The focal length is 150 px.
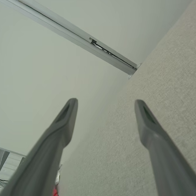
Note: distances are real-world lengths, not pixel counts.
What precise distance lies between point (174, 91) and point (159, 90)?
0.039 meters

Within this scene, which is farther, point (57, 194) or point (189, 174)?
point (57, 194)

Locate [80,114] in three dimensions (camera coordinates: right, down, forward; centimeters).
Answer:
(-10.4, 10.0, 89.9)

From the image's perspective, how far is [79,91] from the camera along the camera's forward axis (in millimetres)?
812

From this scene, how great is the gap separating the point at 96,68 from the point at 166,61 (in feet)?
1.536

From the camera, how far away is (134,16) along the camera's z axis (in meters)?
0.584

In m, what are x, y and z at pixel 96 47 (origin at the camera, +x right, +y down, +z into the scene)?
(-0.007, -0.238, 0.676)

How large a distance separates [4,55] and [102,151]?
2.259ft

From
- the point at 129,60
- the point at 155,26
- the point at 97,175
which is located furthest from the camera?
the point at 129,60

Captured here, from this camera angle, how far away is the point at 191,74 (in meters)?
0.213

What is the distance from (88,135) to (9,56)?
0.563m

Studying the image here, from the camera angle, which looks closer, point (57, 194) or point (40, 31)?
point (57, 194)

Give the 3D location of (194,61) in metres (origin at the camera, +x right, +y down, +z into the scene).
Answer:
(0.154, -0.059, 0.219)

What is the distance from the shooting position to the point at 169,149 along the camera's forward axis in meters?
0.067

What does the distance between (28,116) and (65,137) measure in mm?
967

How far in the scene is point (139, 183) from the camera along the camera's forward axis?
211 mm

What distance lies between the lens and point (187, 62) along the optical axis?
0.763ft

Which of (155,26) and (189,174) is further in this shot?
(155,26)

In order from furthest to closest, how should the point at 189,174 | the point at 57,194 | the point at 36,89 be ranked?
the point at 36,89 → the point at 57,194 → the point at 189,174

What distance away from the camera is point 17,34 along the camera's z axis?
669 millimetres

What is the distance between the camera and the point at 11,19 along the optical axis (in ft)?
2.079

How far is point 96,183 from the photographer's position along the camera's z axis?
1.036ft

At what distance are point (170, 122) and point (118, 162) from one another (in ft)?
0.430
